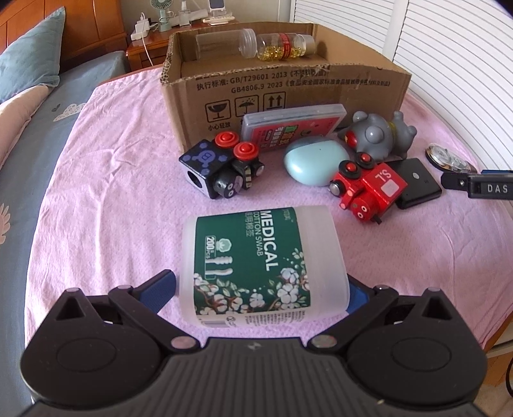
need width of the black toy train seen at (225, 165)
60 millimeters

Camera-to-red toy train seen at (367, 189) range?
165 millimeters

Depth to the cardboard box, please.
167 millimeters

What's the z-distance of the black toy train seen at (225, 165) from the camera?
173 millimeters

